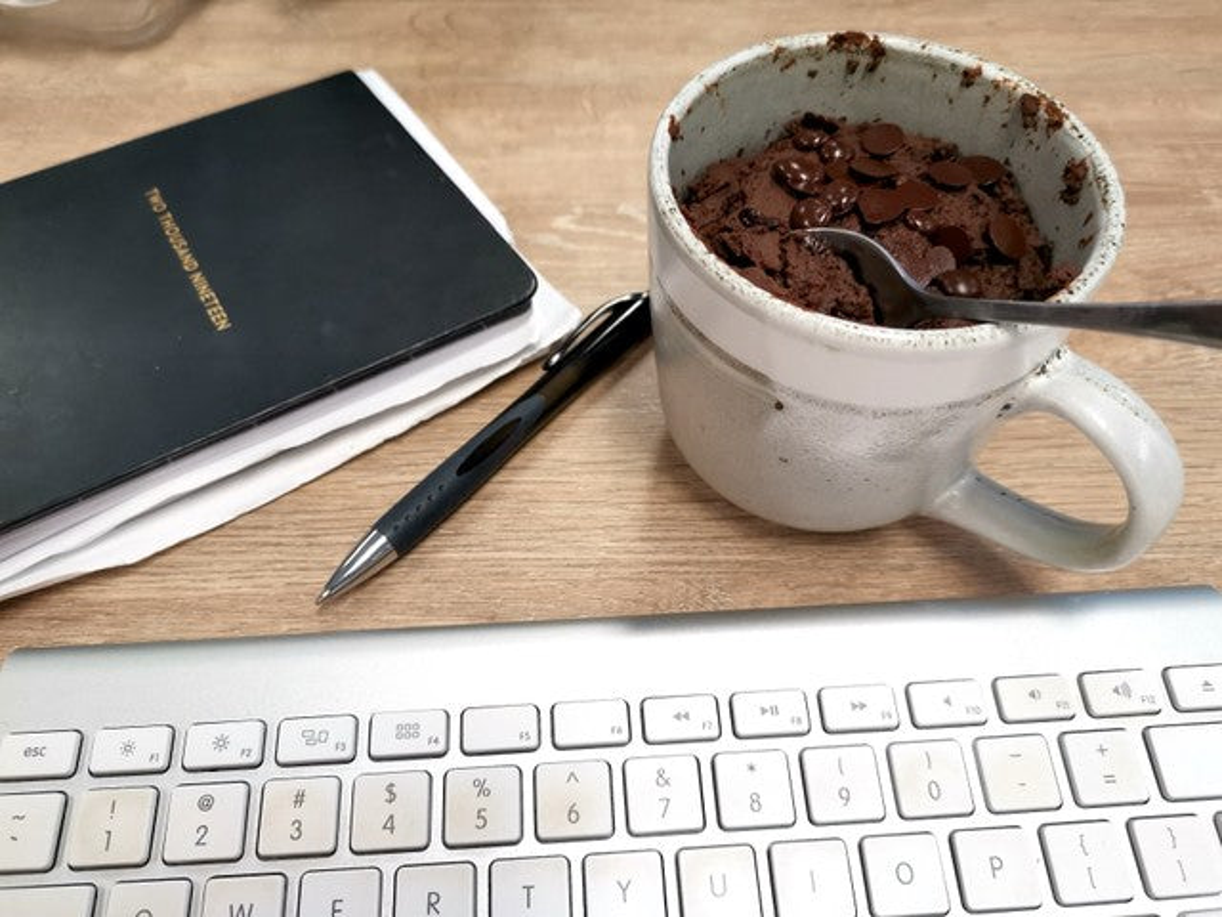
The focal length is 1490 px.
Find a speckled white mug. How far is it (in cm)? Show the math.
Position in the image: (890, 383)
Opposite edges: (703, 73), (1081, 566)
Span in the image = √((1081 − 703)² + (566 − 73)²) = 621 px
True span ≈ 11.5 cm
Depth = focal length × true span / span in the image = 1490 × 11.5 / 621 = 27.6 cm
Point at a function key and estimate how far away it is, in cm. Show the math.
Position in the image: (132, 751)
Opposite edges: (90, 759), (172, 744)
Span in the image = √((172 − 90)² + (759 − 744)²) = 83 px
True span ≈ 1.5 cm
Depth = focal length × true span / span in the image = 1490 × 1.5 / 83 = 26.9 cm
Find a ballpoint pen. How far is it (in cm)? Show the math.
Position in the image: (497, 438)
Opposite edges: (321, 602), (646, 297)
Span in the image = √((646 − 321)² + (602 − 297)²) = 446 px
True span ≈ 9.4 cm
Depth = focal length × true span / span in the image = 1490 × 9.4 / 446 = 31.4 cm
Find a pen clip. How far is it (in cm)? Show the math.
Position in the image: (587, 331)
Opposite edges: (543, 367), (642, 293)
Span in the image = √((642 − 543)² + (367 − 293)²) = 124 px
True span ≈ 2.8 cm
Depth = focal length × true span / span in the image = 1490 × 2.8 / 124 = 33.6 cm
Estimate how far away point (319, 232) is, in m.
0.335
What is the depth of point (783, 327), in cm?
25.1
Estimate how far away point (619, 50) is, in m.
0.412
